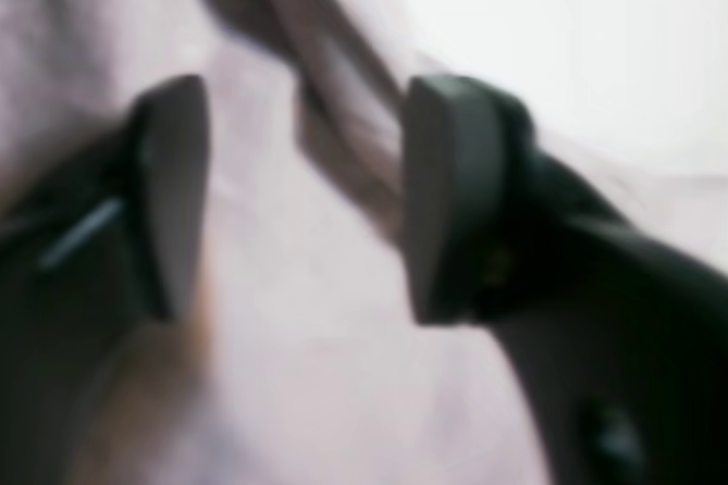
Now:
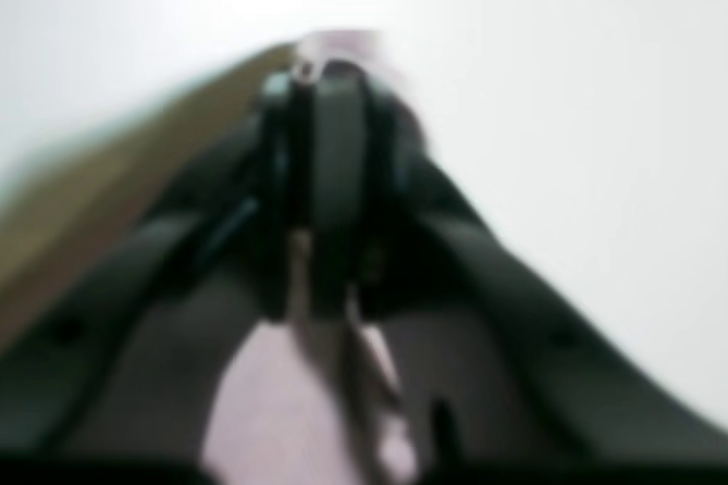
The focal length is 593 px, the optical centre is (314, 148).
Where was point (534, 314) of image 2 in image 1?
on the gripper
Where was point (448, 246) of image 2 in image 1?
on the gripper
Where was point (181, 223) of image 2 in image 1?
on the gripper
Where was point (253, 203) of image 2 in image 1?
on the gripper
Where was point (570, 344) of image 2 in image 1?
on the gripper
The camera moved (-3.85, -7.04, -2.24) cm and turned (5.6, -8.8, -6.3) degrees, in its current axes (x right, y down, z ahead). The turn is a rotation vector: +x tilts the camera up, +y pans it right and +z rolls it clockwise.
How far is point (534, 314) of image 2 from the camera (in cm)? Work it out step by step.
Match in image 1: it moves with the camera, so can't triangulate
Estimated depth ≈ 6.6 cm
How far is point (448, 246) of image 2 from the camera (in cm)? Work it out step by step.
Match in image 1: it moves with the camera, so can't triangulate
Estimated depth ≈ 7.7 cm
